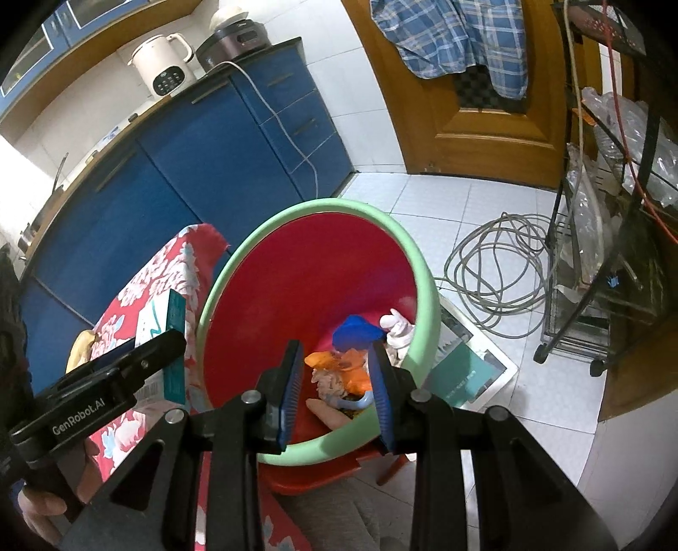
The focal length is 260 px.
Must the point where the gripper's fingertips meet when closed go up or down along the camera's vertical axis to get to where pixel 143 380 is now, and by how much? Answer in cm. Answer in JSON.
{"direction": "down", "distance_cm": 2.0}

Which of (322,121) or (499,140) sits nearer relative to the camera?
(499,140)

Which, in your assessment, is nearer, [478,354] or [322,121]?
[478,354]

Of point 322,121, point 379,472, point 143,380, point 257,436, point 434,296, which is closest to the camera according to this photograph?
point 257,436

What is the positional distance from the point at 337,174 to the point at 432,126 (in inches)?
20.45

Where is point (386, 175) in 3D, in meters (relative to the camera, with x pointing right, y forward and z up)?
(0.242, 1.199, 0.519)

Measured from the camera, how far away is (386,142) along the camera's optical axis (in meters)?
1.066

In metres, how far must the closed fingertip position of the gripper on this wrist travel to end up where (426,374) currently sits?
0.067

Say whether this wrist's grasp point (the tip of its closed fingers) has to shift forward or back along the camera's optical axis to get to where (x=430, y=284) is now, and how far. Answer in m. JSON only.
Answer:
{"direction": "forward", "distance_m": 0.044}

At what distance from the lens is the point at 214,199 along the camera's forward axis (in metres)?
0.742

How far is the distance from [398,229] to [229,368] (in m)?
0.235

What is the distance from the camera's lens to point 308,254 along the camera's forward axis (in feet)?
1.042

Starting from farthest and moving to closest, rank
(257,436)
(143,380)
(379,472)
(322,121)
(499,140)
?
1. (322,121)
2. (499,140)
3. (379,472)
4. (143,380)
5. (257,436)

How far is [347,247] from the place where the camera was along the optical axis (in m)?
0.296

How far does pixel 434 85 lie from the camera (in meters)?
0.696

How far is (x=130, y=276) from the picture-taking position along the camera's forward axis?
0.569 meters

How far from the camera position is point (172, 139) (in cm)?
56.4

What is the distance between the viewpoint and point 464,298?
2.301 feet

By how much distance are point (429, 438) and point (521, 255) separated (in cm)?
86.4

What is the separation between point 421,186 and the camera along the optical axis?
1061 millimetres

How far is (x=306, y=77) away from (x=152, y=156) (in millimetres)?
742

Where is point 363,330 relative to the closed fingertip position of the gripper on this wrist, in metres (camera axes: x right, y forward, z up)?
(0.041, 0.287, -0.045)

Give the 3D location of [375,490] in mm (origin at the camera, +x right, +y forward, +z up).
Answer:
(92, 467, -499)

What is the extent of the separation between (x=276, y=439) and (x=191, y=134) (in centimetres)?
84.1

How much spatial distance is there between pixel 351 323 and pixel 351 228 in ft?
0.676

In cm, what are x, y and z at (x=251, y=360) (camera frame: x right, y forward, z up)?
(-11.2, 31.4, -10.4)
